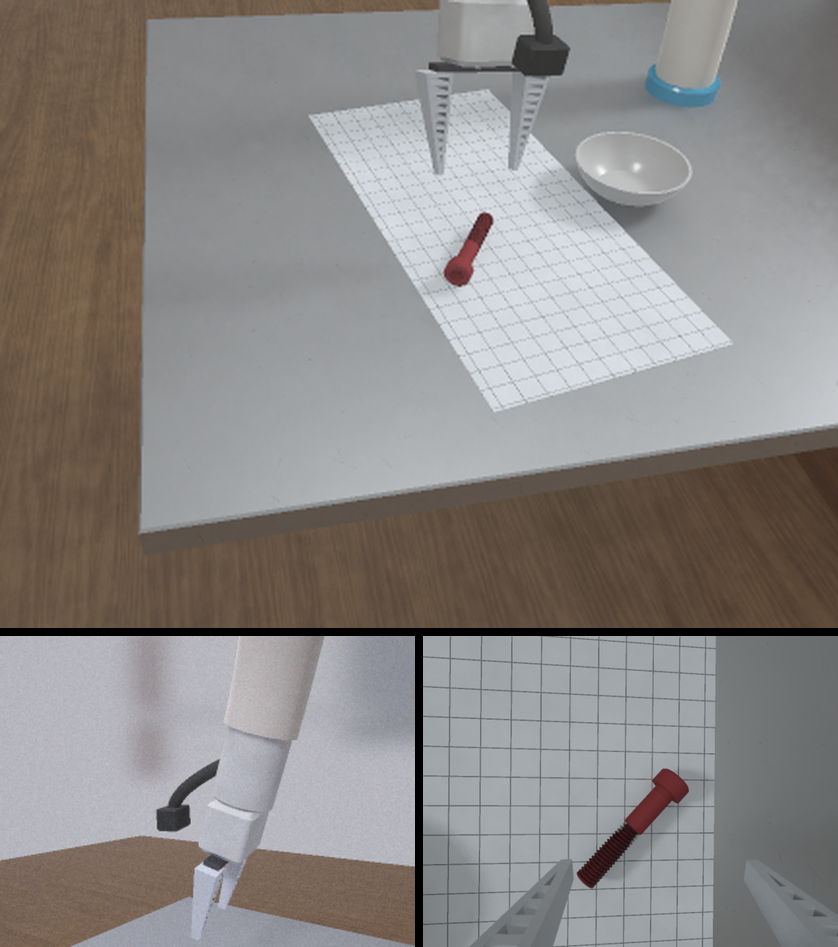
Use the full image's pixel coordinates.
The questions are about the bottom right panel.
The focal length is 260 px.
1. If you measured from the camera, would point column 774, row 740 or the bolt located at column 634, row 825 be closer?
The bolt located at column 634, row 825.
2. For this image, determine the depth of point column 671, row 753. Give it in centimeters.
19.8 cm.
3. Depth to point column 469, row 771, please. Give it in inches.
7.2 in.
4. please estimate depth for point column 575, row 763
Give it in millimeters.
190 mm.
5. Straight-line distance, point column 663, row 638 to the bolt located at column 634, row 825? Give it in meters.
0.141 m.
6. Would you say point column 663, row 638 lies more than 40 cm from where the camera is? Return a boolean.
False
